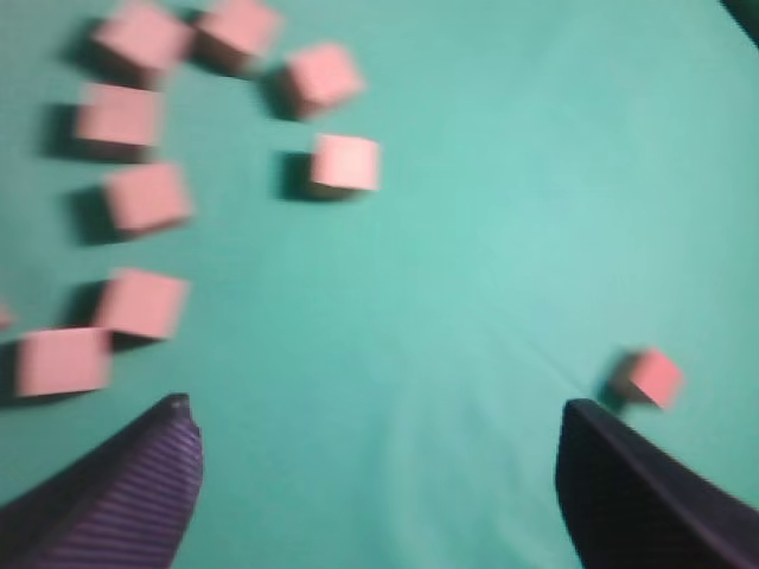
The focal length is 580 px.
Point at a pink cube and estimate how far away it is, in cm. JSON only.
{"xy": [67, 360], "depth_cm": 27.6}
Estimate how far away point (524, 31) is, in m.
0.431
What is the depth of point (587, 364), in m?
0.401
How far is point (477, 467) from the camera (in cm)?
36.4
